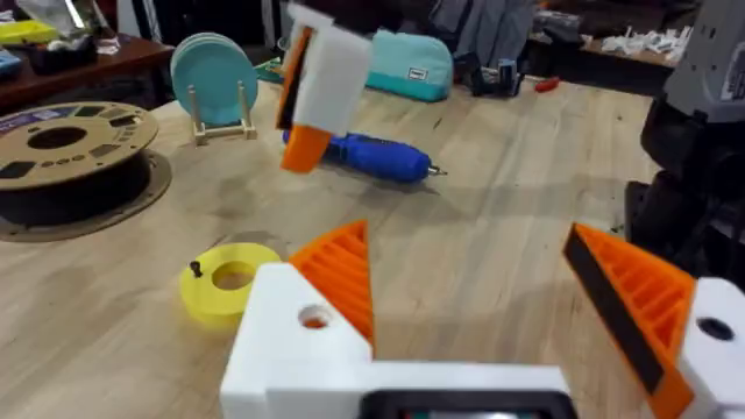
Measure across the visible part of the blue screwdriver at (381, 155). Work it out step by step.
Physical size ≈ 4.8 cm
Edge pixels: (377, 177), (385, 139)
Size in pixels = √((385 - 377)² + (177 - 139)²) = 39 px
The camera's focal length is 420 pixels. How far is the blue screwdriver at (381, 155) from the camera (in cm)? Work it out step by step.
Distance = focal length × physical size / size in pixels = 420 × 4.8 / 39 = 51.7 cm
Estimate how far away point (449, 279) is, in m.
0.400
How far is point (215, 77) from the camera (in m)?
0.606
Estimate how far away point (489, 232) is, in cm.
46.1
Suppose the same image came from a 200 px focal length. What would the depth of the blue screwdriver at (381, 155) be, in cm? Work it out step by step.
Distance = focal length × physical size / size in pixels = 200 × 4.8 / 39 = 24.6 cm
